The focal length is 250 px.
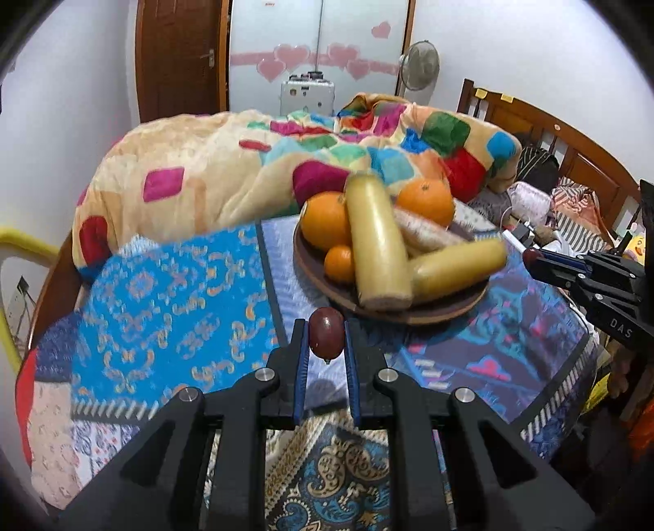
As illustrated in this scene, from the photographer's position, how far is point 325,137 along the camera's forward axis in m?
0.626

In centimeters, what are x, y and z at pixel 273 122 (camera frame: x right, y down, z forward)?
(-19.9, -51.4, 79.7)

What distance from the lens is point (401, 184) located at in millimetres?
530

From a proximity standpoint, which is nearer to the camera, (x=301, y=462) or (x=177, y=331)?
(x=301, y=462)

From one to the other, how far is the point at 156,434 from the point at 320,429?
4.13 inches

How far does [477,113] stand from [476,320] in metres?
1.648

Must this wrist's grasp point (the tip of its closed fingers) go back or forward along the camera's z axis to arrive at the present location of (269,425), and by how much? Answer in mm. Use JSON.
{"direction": "back", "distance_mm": 66}

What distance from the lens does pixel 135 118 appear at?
5.294ft

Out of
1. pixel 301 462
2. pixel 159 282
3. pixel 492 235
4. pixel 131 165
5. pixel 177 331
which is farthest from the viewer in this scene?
pixel 131 165

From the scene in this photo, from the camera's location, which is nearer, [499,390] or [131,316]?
[499,390]

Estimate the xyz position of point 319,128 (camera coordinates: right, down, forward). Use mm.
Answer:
(-30, -508, 846)

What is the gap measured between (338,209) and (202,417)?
182 millimetres

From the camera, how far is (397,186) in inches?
20.78

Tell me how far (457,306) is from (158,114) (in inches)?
109.18

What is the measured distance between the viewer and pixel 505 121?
39.67 inches

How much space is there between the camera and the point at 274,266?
0.742ft

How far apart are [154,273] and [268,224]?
0.451ft

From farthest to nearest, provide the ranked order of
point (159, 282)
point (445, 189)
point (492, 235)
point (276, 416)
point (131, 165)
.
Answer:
point (131, 165), point (492, 235), point (445, 189), point (159, 282), point (276, 416)

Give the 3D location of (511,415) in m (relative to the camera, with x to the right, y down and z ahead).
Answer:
(0.133, 0.110, 0.120)

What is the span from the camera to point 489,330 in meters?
0.179

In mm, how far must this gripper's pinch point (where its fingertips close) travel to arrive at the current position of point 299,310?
66

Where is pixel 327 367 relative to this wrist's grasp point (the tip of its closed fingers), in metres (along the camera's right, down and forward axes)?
(0.000, 0.035, 0.027)

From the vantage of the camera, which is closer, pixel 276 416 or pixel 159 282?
pixel 276 416

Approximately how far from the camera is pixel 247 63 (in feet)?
4.413

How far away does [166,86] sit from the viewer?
5.104ft

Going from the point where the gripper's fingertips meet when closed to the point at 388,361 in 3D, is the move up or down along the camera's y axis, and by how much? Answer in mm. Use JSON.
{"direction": "down", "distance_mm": 33}

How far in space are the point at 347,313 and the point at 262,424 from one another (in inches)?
5.34
